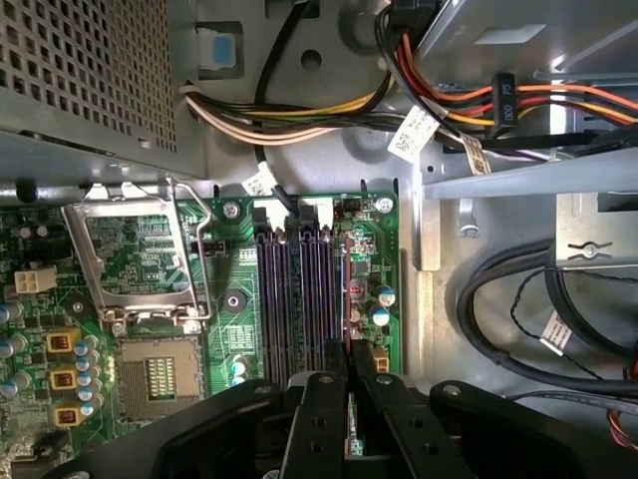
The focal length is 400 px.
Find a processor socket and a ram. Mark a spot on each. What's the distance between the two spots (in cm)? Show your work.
Processor socket: pixel (160, 370), depth ≈ 19.1 cm
Ram: pixel (346, 299), depth ≈ 18.5 cm
Gap in the image plane ≈ 9.7 cm
Depth gap = 19.1 - 18.5 = 0.6 cm
Straight-line distance = √(gap in the image plane² + depth gap²) = √(9.7² + 0.6²) = 9.7 cm
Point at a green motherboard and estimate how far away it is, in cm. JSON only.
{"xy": [228, 299], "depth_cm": 18.9}
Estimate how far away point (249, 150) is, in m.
0.191
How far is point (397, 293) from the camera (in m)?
0.190
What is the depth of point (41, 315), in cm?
18.7
